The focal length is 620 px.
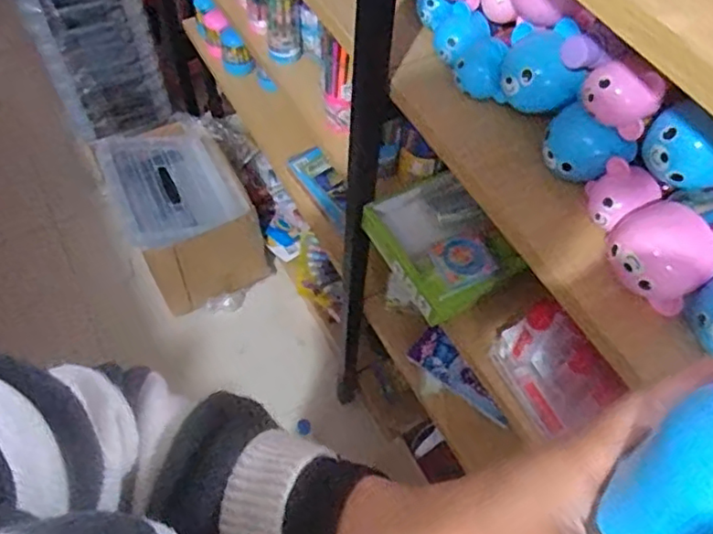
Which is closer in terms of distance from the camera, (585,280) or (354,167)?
(585,280)

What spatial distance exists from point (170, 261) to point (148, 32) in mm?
513

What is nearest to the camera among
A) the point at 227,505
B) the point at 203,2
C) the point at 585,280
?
the point at 227,505

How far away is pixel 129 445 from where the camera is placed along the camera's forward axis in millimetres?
309

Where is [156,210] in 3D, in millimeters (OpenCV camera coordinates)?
(-445, -125, 1391)

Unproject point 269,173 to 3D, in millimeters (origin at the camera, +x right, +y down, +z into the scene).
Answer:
(-212, -228, 1517)

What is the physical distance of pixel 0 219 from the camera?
178.1 centimetres

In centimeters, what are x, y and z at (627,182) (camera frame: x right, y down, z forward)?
(24.1, -7.5, 55.4)

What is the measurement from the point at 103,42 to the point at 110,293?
609 millimetres

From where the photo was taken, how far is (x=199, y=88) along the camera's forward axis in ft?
5.345

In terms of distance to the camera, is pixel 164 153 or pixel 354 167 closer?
pixel 354 167

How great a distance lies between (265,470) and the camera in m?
0.295

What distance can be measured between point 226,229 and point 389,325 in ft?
1.574

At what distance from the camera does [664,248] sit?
49.3 cm

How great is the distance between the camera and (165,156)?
4.769 feet

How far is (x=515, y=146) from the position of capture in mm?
645

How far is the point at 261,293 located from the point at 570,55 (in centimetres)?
108.4

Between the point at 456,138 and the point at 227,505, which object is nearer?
the point at 227,505

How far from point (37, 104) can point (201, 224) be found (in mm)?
602

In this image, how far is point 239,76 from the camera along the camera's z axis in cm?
132.2

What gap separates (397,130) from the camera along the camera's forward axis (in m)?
0.817

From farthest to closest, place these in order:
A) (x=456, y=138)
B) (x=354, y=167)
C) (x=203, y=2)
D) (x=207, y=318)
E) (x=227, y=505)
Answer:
(x=207, y=318), (x=203, y=2), (x=354, y=167), (x=456, y=138), (x=227, y=505)

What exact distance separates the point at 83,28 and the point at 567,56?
43.19 inches
